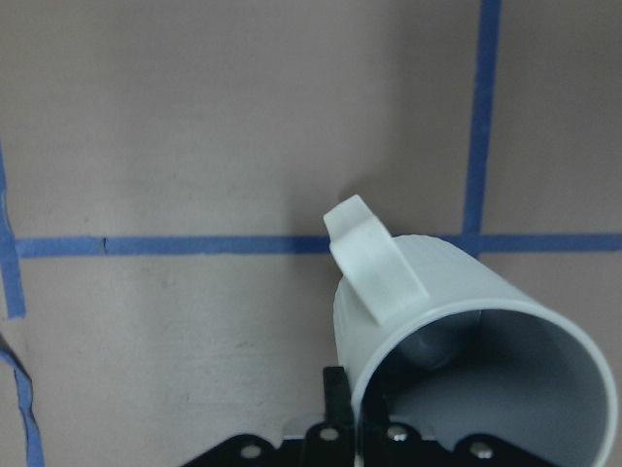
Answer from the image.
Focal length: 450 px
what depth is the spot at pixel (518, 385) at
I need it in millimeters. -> about 183 mm
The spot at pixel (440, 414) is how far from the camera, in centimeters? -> about 19.7 cm
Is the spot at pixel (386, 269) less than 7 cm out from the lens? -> no
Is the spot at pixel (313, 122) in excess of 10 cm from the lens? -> yes
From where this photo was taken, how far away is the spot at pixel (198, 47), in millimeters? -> about 225 mm
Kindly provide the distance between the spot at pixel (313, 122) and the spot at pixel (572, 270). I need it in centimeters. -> about 16.8 cm
